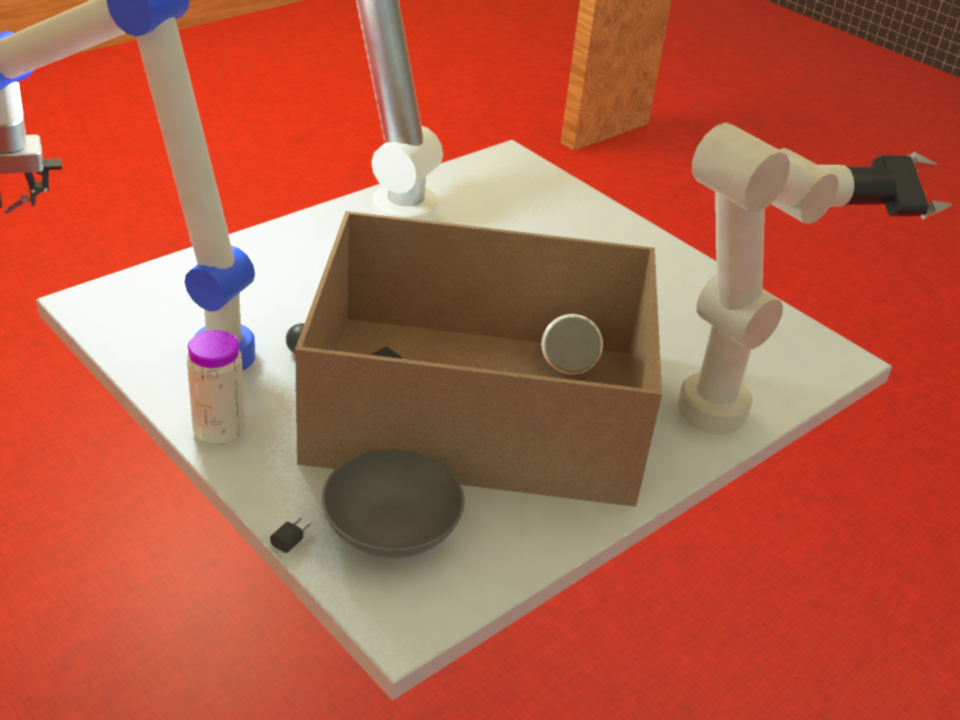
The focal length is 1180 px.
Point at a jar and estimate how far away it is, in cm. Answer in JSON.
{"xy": [215, 386], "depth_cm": 133.8}
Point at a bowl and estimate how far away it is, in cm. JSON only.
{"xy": [392, 502], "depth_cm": 133.9}
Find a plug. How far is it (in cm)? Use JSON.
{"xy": [288, 535], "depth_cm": 126.7}
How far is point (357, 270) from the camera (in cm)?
156.3
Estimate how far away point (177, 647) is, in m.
2.078
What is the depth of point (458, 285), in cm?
156.3
